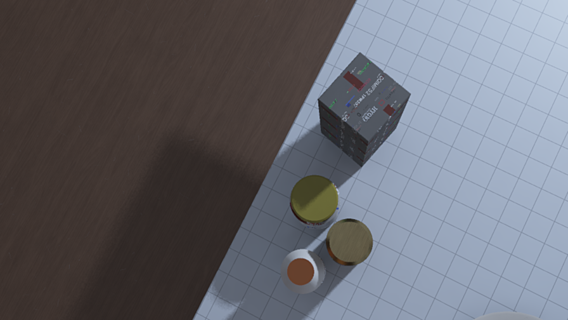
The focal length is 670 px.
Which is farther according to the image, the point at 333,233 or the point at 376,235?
the point at 376,235

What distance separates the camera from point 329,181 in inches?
30.91

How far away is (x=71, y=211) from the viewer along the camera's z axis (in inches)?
66.70

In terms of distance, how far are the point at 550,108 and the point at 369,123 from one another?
1.036 feet

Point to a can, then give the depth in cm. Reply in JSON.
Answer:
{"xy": [349, 242], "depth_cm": 74.8}

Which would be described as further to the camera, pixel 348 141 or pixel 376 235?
pixel 376 235

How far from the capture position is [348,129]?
742 millimetres

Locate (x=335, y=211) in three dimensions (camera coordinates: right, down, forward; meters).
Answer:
(0.061, 0.062, 0.796)

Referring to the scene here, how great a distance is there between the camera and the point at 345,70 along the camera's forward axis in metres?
0.73

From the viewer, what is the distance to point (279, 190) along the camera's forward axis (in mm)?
899

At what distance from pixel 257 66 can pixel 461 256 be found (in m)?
0.97

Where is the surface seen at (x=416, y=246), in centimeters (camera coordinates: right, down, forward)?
(17.4, 11.3, 87.4)

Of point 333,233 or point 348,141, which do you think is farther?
point 348,141

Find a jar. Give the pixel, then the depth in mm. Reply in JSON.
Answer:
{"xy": [315, 202], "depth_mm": 782}

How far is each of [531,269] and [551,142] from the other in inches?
6.67

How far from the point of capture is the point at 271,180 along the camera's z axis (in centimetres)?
90.2

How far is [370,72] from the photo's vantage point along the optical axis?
2.384 ft

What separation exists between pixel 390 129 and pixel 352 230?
0.508 feet

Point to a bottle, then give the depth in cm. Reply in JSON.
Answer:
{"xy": [302, 271], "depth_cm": 73.9}

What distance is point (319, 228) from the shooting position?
85.4 centimetres

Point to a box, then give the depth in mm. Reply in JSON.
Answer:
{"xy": [361, 108], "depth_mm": 721}
